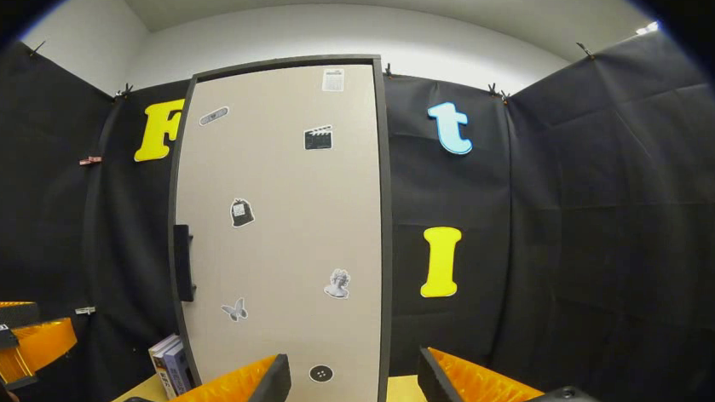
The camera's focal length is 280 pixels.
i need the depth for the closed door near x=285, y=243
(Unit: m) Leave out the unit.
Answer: 0.421
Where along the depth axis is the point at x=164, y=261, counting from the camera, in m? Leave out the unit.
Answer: 0.852
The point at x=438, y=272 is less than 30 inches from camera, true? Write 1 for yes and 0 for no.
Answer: 0
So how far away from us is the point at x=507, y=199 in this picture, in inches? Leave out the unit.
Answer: 45.7
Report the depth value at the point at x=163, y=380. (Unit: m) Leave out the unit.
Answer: 0.405
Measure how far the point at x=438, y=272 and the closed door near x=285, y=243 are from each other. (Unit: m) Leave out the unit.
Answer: 0.817
